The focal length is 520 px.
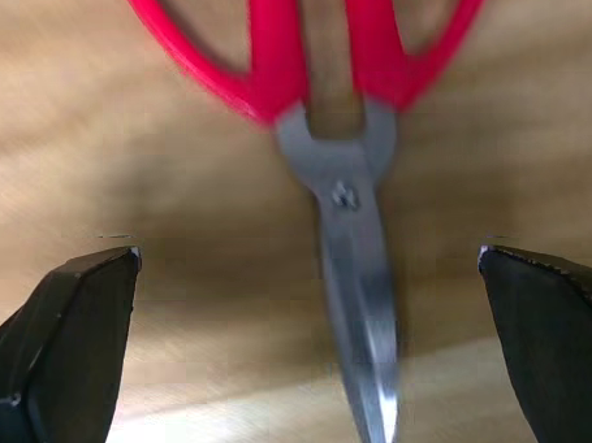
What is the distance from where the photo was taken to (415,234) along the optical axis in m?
0.117

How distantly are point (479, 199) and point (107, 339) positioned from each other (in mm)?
85

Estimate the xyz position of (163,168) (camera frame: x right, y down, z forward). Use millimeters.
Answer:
(-30, -12, 113)

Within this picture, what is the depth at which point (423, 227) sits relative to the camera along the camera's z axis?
0.118m

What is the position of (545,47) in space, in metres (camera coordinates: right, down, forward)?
(0.059, -0.041, 0.123)

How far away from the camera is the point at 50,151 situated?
11.1 cm

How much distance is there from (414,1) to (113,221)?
0.086m

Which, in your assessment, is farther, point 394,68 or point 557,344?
point 394,68

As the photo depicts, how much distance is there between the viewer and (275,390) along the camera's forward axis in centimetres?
11.4

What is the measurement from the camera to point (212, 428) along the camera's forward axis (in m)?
0.113

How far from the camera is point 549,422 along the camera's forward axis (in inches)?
3.32

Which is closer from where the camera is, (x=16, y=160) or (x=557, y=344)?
(x=557, y=344)

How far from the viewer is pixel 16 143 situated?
0.110 m

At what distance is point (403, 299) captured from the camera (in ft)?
0.381

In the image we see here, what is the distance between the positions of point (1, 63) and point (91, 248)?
0.047 metres

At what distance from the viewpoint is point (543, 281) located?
84 millimetres

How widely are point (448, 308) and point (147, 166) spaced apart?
0.245ft

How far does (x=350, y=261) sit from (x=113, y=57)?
0.070 m

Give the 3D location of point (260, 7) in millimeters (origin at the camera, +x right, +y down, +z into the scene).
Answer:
(-8, -48, 113)

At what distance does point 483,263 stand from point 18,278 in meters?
0.102

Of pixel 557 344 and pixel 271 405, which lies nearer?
pixel 557 344
